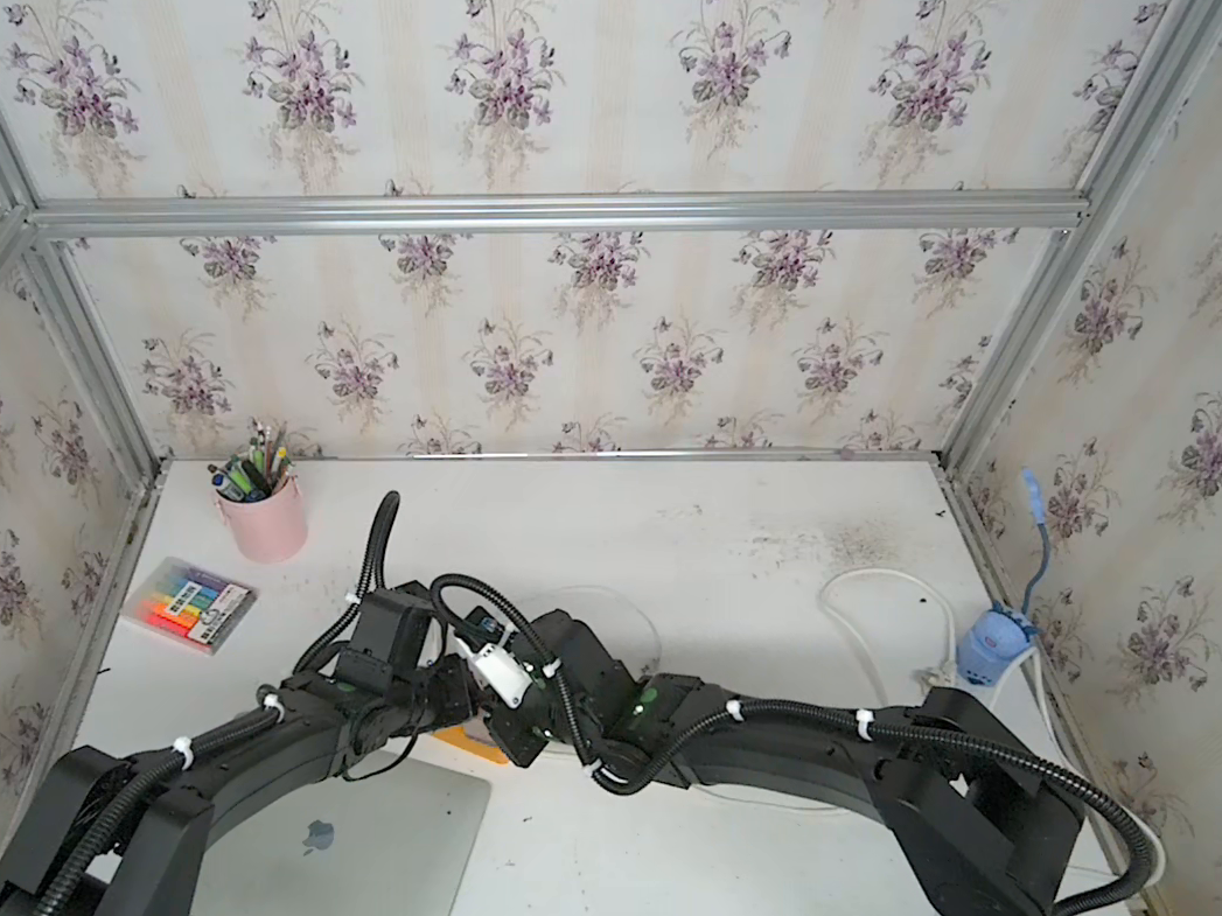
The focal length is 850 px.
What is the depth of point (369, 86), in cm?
88.8
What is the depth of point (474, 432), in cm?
122.6
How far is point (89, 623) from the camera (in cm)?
109.2
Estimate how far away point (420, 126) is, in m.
0.921
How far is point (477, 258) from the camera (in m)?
1.036
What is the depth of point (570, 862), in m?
0.863
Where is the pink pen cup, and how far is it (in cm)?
(274, 530), 106.2 cm
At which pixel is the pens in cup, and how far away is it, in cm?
(251, 479), 102.5 cm
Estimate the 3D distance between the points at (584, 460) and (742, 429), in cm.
23.8
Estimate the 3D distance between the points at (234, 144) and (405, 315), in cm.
27.2
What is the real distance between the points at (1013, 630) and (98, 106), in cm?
112.1
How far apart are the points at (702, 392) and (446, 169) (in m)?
0.460
